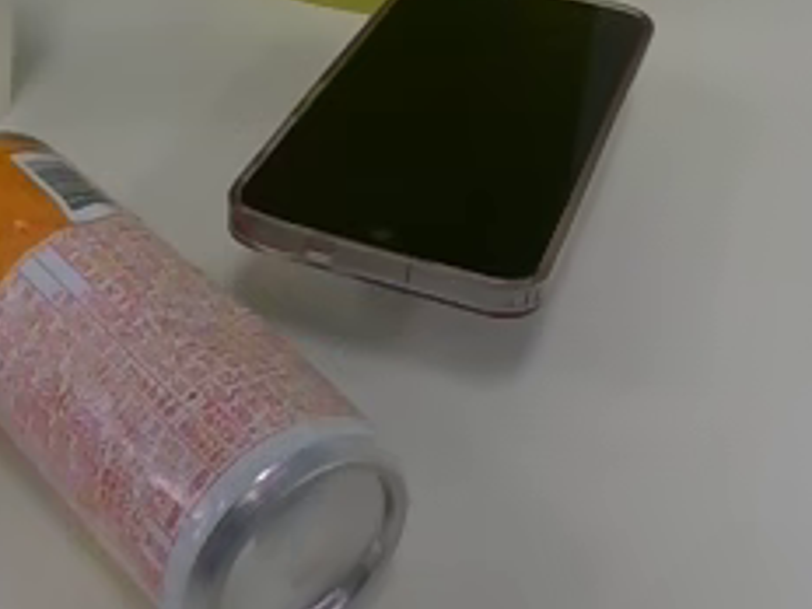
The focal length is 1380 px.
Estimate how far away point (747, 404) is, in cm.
34.1
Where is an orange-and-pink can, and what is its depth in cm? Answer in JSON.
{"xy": [197, 446], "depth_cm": 24.8}
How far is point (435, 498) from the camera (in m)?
0.31
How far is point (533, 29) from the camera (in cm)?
41.3
